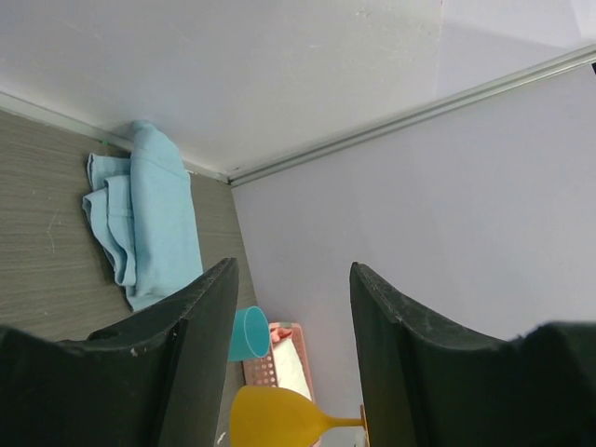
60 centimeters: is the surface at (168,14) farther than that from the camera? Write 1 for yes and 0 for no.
0

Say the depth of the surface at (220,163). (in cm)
95.2 centimeters

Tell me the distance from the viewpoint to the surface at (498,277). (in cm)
86.3 centimeters

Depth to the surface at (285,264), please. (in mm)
1030 millimeters

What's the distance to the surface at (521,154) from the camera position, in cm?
87.0 centimeters

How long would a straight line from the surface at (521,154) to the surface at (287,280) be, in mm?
675 millimeters

